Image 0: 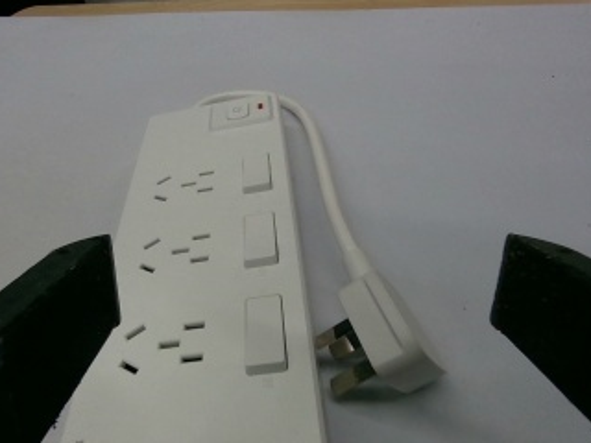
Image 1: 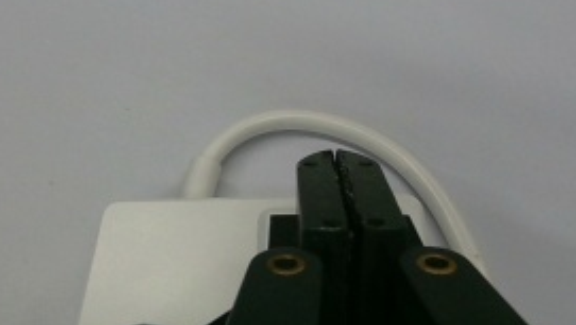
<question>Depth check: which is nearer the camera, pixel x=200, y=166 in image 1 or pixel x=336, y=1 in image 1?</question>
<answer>pixel x=200, y=166 in image 1</answer>
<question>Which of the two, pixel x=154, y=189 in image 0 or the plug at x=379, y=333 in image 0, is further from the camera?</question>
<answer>pixel x=154, y=189 in image 0</answer>
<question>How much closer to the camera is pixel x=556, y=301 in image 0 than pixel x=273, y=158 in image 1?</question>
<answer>3.2 inches</answer>
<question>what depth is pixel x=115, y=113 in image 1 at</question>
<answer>around 6.8 inches</answer>
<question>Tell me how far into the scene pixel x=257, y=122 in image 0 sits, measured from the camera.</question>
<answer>around 9.1 inches</answer>
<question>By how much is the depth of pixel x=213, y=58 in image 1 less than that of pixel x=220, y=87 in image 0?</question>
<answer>5.2 inches</answer>
